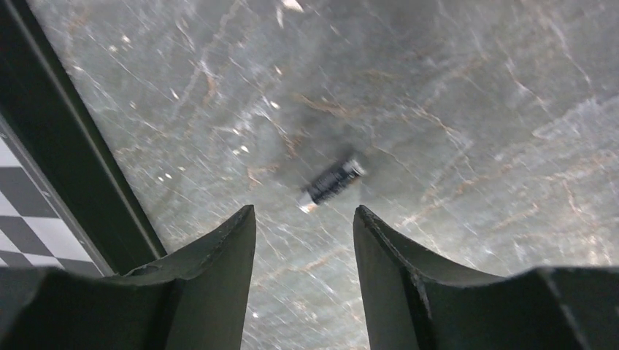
- Tell me the distance between the camera and the dark battery. (in cm) Just the number.
= 15.1
- What's the left-right separation from the fingertips to the checkered board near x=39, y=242, in cm?
= 17.5 left
- How far ahead of the fingertips, in the direction they point, is the checkered board, in cm? Just the number.
= 1.5
- Is the dark battery right of the gripper or left of it?
= right
